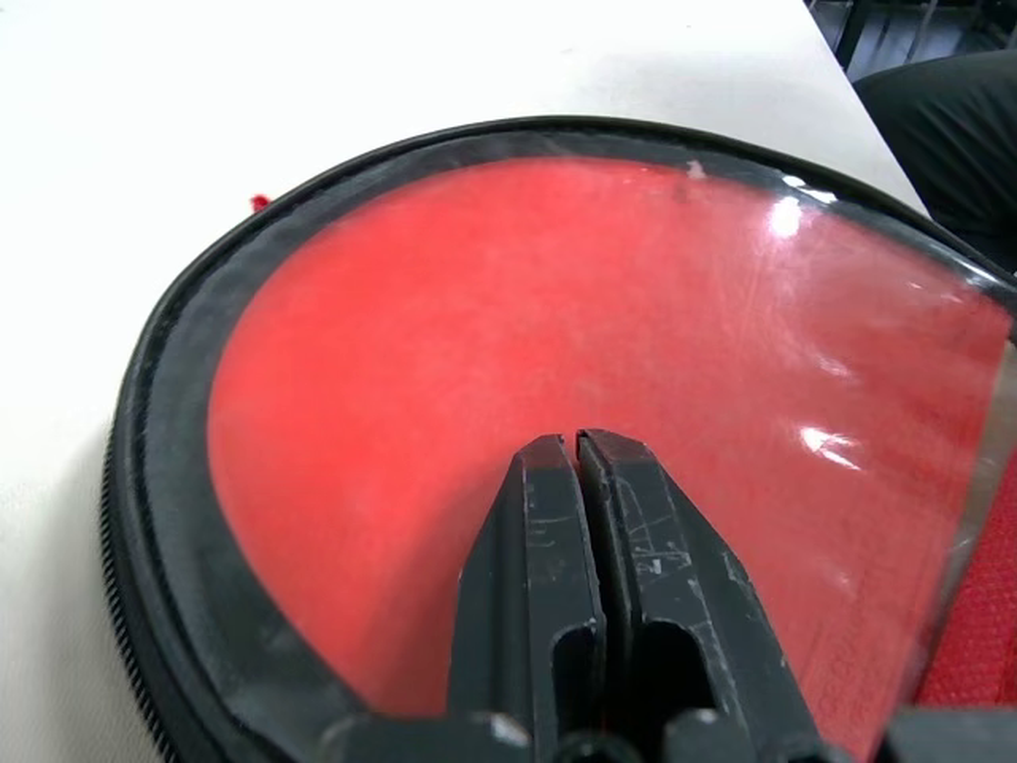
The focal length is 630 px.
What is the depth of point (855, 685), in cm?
8.9
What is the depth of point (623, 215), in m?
0.158
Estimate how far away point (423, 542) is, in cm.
9.7
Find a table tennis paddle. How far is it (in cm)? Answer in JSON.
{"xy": [523, 367], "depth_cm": 12.5}
